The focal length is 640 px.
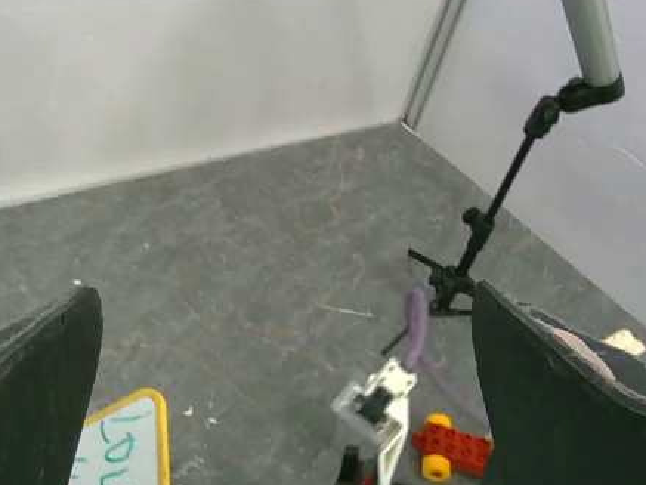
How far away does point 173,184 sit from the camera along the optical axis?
33.94 inches

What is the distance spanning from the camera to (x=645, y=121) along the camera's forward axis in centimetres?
84.4

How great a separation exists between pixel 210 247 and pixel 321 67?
34.8 cm

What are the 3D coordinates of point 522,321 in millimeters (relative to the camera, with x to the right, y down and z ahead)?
(36, 14, 118)

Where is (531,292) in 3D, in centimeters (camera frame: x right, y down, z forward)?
(27.9, 6.6, 87.6)

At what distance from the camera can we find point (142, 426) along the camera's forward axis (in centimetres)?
42.7

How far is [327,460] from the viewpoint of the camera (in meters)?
0.62

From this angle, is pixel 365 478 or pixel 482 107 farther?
pixel 482 107

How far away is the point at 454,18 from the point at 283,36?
1.038ft

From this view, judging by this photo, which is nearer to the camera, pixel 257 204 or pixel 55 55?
pixel 55 55

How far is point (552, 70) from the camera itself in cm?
92.8

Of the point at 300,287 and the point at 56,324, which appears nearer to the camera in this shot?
the point at 56,324

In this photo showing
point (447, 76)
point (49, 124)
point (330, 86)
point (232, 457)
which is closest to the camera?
point (232, 457)

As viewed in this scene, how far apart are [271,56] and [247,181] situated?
17.8 cm

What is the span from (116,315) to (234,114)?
368 millimetres

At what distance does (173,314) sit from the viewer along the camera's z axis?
2.299 feet

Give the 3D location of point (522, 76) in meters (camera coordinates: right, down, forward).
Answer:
(0.299, -0.251, 0.969)

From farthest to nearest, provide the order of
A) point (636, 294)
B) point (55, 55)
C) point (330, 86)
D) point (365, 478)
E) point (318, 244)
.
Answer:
point (330, 86) → point (636, 294) → point (318, 244) → point (55, 55) → point (365, 478)

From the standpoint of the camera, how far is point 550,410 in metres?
0.10

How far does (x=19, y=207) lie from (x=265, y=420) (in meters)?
0.40

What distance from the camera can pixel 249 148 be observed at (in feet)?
3.16

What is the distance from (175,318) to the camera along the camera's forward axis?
0.70 m

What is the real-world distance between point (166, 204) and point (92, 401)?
0.30 meters
